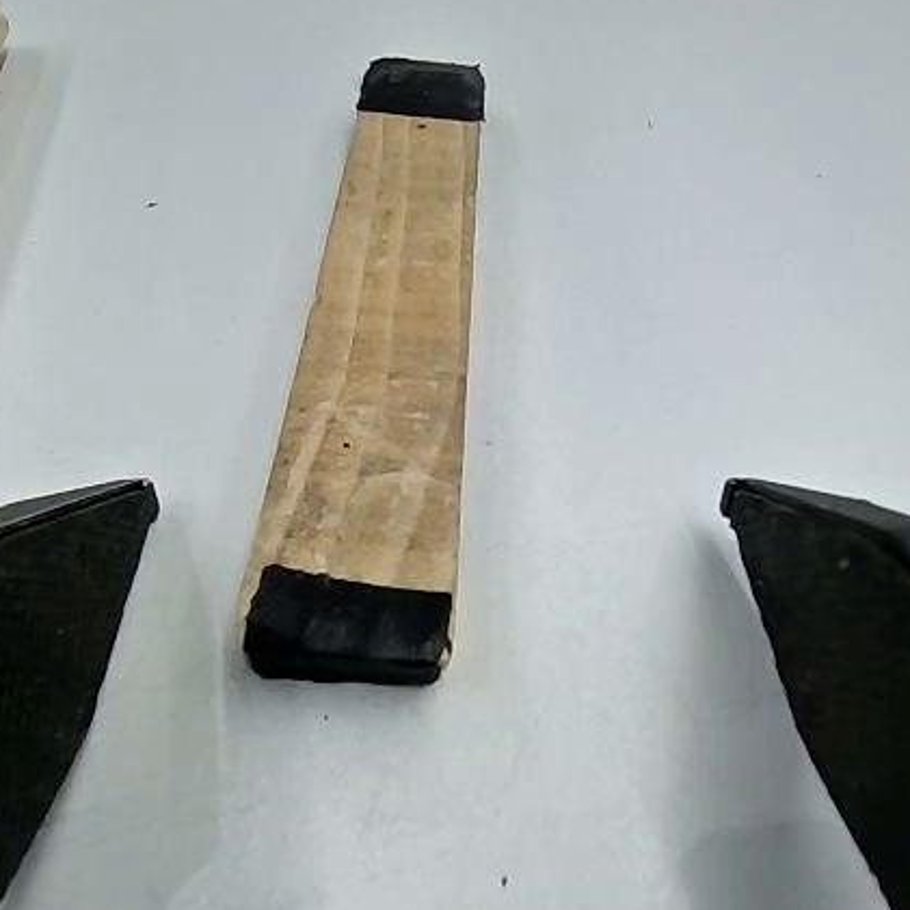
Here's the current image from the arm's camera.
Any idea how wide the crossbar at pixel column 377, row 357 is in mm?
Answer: 27
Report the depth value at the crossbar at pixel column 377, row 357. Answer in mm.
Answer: 107
